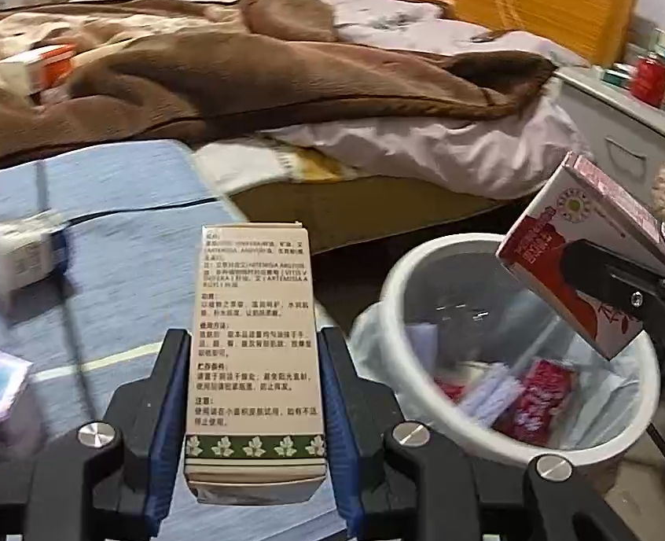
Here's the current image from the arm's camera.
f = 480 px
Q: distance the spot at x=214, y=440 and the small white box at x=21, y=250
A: 259mm
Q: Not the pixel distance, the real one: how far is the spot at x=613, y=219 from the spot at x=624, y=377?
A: 267mm
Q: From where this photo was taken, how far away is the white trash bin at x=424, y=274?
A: 404mm
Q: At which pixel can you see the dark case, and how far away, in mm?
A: No dark case in this image
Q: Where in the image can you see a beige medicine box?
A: x=253, y=352
